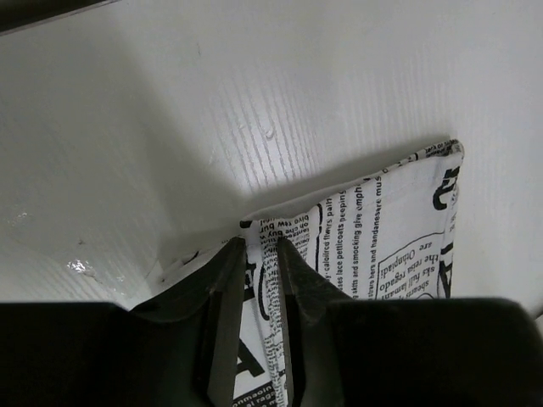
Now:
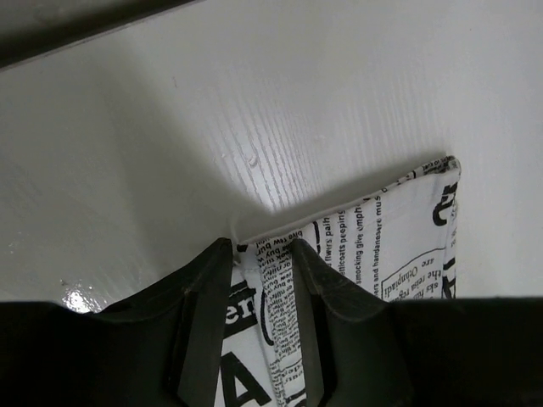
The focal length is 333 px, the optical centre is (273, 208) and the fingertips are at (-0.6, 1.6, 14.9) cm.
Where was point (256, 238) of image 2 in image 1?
[262, 213]
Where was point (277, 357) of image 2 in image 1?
[271, 331]
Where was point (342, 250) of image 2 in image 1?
[340, 229]
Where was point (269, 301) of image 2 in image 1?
[267, 277]
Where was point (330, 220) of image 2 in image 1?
[332, 200]
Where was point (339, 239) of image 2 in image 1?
[339, 218]
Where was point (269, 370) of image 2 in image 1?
[263, 344]
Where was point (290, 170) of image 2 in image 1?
[305, 145]
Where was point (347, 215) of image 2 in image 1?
[347, 195]
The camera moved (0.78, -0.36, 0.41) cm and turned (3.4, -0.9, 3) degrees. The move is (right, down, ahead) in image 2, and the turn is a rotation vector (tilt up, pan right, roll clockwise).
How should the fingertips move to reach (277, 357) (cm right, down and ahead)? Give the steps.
In image 1: (271, 331)
Lens distortion: small
With the camera's turn undone = (271, 331) rotated by (-3.4, 0.9, -3) degrees = (283, 354)
Shift in x = 283 − 277 = 6 px, too small to triangulate
Estimated depth ≈ 17.5 cm
Right of the camera = (x − centre x) × depth ÷ focal length = (277 − 273) × 17.5 ÷ 333 = 0.2 cm
Down from the camera = (y − centre y) × depth ÷ focal length = (357 − 208) × 17.5 ÷ 333 = 7.8 cm
Offset = (right, down, depth) − fingertips = (0.2, 7.8, 17.5) − (-0.6, 1.6, 14.9) = (0.8, 6.2, 2.6) cm
Would closing now pinch that exact spot? no
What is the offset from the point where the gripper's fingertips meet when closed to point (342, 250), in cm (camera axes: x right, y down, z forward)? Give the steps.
In image 1: (340, 229)
Lens distortion: small
With the camera's turn undone = (340, 229) rotated by (-3.4, 0.9, -3) degrees = (347, 245)
Shift in x = 347 − 342 = 5 px, too small to triangulate
Estimated depth ≈ 16.7 cm
Right of the camera = (x − centre x) × depth ÷ focal length = (342 − 273) × 16.7 ÷ 333 = 3.5 cm
Down from the camera = (y − centre y) × depth ÷ focal length = (250 − 208) × 16.7 ÷ 333 = 2.1 cm
Offset = (right, down, depth) − fingertips = (3.5, 2.1, 16.7) − (-0.6, 1.6, 14.9) = (4.1, 0.5, 1.8) cm
Would closing now pinch that exact spot? maybe
